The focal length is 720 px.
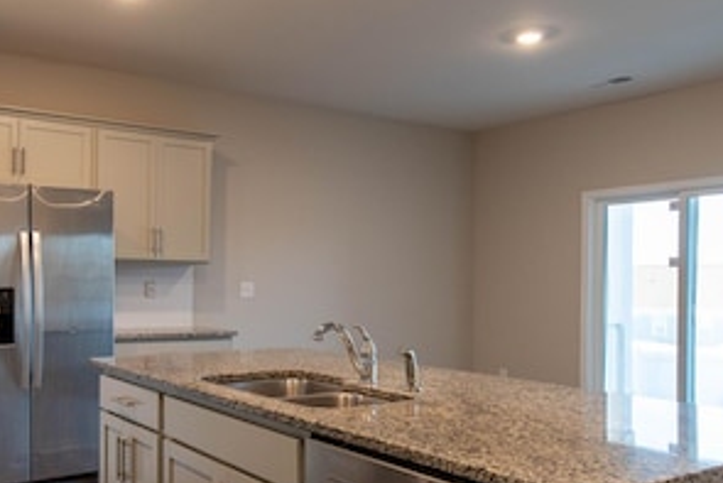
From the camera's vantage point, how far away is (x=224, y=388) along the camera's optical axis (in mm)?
2135

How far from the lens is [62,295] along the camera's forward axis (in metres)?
3.76

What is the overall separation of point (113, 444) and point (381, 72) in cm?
331

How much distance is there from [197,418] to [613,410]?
1.17 metres

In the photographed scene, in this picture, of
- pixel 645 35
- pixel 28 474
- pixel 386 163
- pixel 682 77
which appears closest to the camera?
pixel 28 474

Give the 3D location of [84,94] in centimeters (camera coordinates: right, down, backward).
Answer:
(-187, -100, -461)

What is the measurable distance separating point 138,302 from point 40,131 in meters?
1.39

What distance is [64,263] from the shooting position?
378 centimetres

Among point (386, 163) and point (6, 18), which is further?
point (386, 163)

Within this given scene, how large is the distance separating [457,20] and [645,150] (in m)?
2.42

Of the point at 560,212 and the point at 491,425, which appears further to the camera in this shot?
the point at 560,212

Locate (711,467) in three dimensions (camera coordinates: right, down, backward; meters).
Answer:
(0.63, 0.42, -1.47)

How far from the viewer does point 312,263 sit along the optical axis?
5.91 metres

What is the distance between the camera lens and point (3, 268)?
353cm

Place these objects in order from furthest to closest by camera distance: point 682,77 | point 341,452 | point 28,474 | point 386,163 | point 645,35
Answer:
point 386,163 > point 682,77 > point 645,35 > point 28,474 > point 341,452

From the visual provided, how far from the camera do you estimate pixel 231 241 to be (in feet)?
17.6

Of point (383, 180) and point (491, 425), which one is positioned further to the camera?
point (383, 180)

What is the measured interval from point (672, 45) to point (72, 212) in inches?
144

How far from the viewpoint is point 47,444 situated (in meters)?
3.66

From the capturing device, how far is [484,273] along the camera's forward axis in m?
7.08

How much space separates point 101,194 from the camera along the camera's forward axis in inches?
156

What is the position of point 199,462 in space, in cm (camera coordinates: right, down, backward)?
(-51, 69, -215)

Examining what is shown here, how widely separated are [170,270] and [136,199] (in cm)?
70
